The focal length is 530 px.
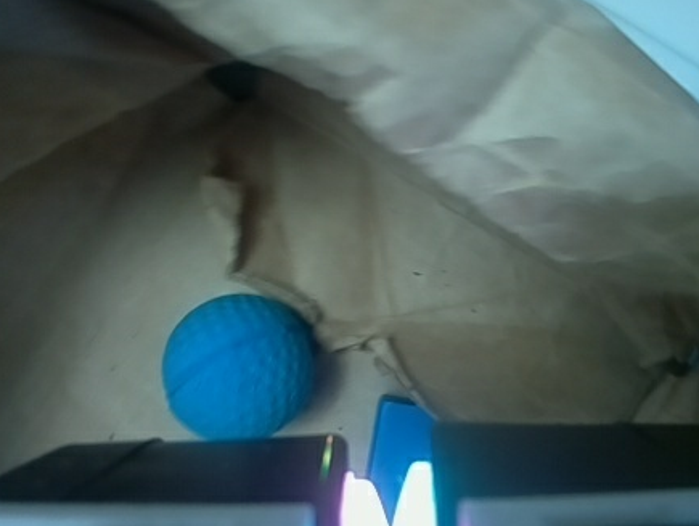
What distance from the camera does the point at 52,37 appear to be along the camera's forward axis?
87mm

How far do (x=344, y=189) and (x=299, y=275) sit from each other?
0.101 ft

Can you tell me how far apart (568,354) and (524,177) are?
104 mm

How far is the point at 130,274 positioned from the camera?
17.4 centimetres

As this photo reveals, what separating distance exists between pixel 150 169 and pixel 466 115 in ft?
0.442

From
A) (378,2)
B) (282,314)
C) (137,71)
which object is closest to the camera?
(378,2)

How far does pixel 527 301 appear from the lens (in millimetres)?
162

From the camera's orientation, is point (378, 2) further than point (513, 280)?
No

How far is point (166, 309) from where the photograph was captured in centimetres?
17.2

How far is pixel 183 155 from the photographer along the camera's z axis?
0.175 meters

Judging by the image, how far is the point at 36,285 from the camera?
168 mm

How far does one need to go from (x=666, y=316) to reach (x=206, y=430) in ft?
0.413

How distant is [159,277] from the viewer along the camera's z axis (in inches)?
6.83

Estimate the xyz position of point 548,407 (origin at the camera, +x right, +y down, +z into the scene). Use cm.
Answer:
(5.8, 4.2, 15.0)

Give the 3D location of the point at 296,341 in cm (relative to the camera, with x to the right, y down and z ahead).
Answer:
(-1.5, 2.2, 15.0)

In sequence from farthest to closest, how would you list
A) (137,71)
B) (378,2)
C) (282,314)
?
(282,314)
(137,71)
(378,2)

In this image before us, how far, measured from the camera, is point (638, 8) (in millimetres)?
171

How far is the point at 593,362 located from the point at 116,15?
14.9 cm

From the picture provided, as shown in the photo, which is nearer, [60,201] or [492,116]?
[492,116]

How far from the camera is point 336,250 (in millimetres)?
165

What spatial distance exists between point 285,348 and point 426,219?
60 millimetres

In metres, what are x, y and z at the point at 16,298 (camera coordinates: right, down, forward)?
(-0.105, 0.011, 0.166)
